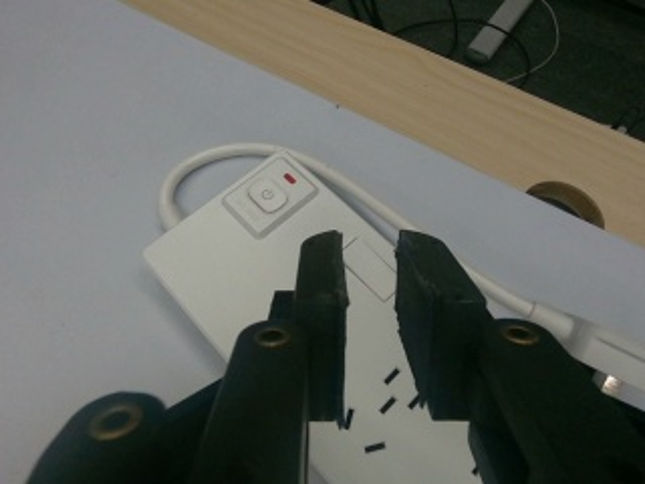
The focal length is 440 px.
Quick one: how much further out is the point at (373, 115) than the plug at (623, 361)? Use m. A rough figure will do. 0.13 m.
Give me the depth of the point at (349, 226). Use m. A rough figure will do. 0.20 m.
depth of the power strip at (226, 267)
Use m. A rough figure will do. 0.19 m.
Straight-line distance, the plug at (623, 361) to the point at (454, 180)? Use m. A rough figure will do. 0.12 m.
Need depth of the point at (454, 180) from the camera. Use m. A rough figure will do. 0.24 m.
